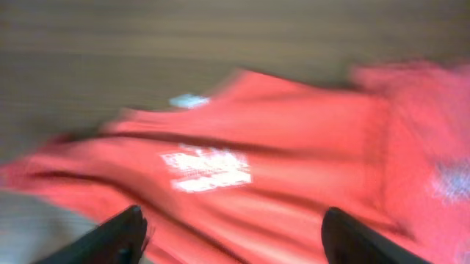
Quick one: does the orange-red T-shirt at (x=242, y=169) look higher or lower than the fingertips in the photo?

higher

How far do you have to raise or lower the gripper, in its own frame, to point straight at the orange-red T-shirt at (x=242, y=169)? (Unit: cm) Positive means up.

-12.2

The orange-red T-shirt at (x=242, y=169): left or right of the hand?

right

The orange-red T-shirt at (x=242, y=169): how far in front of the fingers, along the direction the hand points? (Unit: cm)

22.0

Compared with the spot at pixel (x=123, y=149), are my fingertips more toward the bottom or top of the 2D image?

bottom

